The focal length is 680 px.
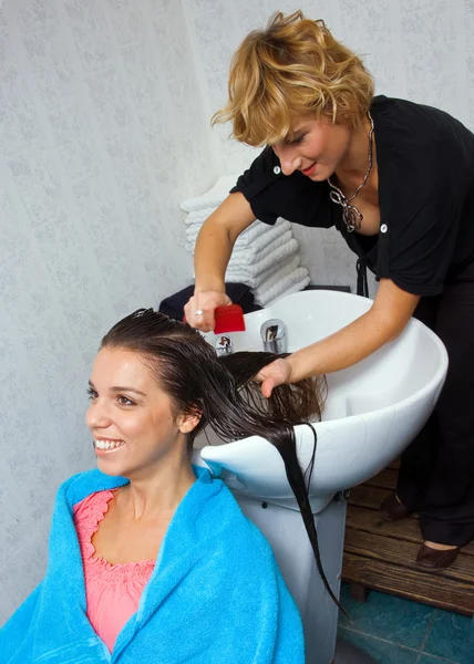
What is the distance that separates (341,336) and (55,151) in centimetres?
97

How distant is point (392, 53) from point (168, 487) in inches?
59.9

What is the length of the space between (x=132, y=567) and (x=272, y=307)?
729 millimetres

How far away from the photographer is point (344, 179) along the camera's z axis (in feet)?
4.94

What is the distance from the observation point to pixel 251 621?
3.67 ft

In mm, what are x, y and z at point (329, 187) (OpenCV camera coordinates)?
(218, -340, 1605)

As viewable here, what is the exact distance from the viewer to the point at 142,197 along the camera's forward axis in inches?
84.2

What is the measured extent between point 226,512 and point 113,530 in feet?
0.84

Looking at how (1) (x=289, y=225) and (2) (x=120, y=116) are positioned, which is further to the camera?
(1) (x=289, y=225)

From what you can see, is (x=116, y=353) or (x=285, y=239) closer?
(x=116, y=353)

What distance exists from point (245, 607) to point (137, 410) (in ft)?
1.24

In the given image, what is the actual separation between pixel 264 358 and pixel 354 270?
1172mm

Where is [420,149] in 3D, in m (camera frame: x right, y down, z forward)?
(0.35, -0.35, 1.32)

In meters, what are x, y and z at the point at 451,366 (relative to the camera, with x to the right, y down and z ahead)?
(0.52, 0.08, 1.66)

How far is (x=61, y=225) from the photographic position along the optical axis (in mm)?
1847

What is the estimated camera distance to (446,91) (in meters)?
2.06

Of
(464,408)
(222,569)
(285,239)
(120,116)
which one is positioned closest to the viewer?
(222,569)

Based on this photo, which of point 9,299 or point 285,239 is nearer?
point 9,299

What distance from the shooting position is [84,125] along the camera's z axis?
1.91 m

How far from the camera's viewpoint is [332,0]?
2.10 metres

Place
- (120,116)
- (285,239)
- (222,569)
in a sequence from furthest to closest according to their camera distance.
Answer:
(285,239) > (120,116) > (222,569)

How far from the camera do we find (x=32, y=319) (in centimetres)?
177

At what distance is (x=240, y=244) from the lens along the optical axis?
2.26 m
